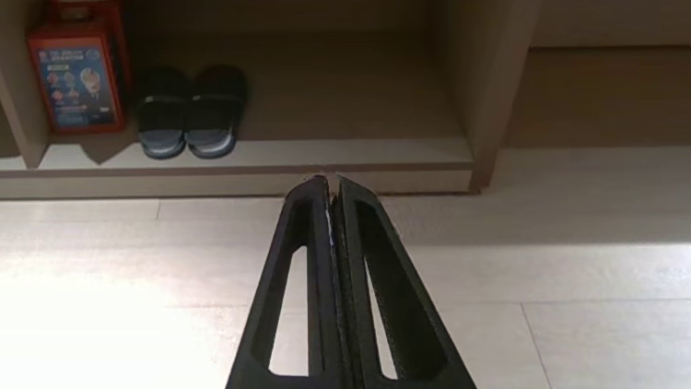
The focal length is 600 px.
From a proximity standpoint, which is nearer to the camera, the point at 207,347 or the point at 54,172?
the point at 207,347

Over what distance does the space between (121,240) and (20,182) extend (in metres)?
0.23

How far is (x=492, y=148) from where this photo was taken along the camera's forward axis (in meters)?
1.08

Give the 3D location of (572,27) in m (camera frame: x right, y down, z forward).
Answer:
(0.538, -0.400, 1.529)

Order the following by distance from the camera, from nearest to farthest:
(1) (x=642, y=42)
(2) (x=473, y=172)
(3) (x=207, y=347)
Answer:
(3) (x=207, y=347) < (2) (x=473, y=172) < (1) (x=642, y=42)

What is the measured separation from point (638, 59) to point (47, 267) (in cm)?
140.9

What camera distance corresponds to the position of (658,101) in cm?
141.0

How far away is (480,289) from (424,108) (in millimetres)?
405

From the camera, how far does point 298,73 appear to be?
1.30 meters

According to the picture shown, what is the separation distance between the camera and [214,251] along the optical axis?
100.8 centimetres

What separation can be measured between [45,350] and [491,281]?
70.6cm

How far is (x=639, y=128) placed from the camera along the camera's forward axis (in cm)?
133.1

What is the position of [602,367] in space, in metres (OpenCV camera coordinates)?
(0.365, 0.249, 0.893)

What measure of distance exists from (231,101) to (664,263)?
81.0 cm

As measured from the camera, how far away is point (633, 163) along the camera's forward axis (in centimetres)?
124.3

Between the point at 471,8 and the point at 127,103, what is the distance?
66.7 cm

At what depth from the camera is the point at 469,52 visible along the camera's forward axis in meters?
1.12

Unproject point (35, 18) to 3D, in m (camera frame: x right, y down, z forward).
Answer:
(-0.548, -0.311, 1.015)

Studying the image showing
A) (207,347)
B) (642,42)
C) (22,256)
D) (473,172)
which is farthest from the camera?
(642,42)

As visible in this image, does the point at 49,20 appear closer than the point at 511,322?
No

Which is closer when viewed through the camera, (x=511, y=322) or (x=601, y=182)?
(x=511, y=322)

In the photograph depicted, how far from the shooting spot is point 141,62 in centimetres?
129.2

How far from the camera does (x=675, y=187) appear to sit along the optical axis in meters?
1.20
